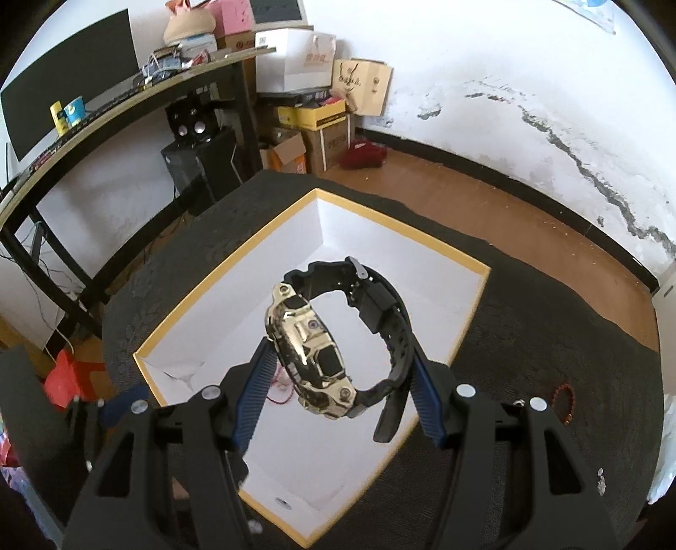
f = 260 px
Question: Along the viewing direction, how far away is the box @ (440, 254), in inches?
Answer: about 10.7 in

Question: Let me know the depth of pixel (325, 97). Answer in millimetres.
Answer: about 1082 mm

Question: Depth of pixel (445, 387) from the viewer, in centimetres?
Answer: about 7.8 cm

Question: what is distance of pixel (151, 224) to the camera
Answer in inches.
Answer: about 41.8 in

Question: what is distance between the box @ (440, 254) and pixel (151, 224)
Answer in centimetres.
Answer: about 136.0 cm

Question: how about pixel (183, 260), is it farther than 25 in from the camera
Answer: no

